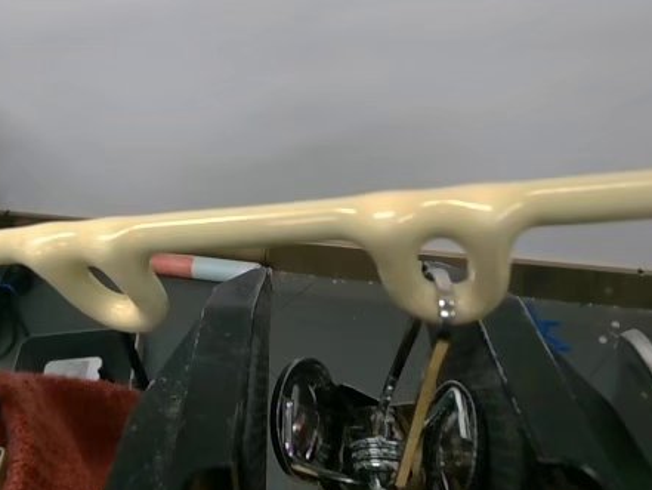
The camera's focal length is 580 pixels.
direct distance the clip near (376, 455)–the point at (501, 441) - 2.5 centimetres.
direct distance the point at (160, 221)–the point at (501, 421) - 4.9 centimetres.
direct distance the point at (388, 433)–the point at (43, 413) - 9.0 centimetres.
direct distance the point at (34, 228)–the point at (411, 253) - 5.0 centimetres.
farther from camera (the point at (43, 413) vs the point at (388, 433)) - The point at (43, 413).
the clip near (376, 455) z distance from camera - 8.8 centimetres.
